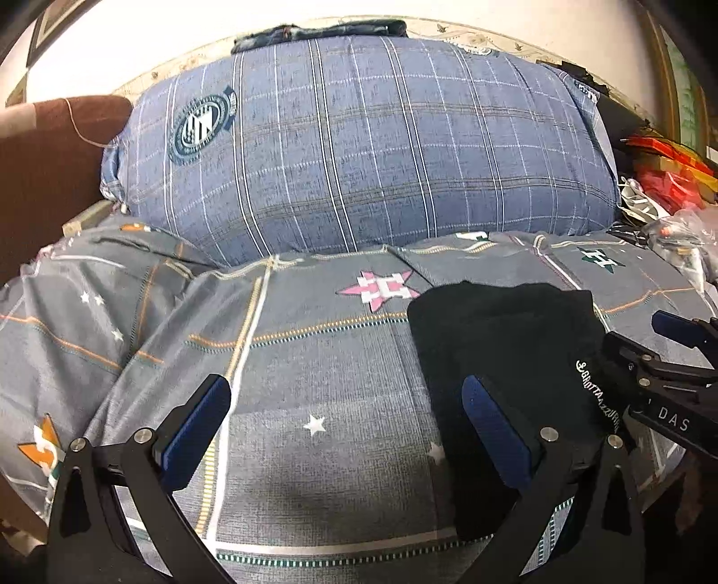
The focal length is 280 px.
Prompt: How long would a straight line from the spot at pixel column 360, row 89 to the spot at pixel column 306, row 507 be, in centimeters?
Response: Looks like 56.6 centimeters.

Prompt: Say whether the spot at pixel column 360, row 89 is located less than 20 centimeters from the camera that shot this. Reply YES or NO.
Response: NO.

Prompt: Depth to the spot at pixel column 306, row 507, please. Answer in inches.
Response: Close to 5.3 inches.

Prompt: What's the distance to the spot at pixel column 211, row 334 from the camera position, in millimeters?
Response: 280 millimeters, roughly.

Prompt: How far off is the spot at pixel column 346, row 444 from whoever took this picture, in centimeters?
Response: Roughly 17.0 centimeters from the viewpoint.

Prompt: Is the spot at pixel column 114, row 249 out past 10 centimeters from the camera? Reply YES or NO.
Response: YES.

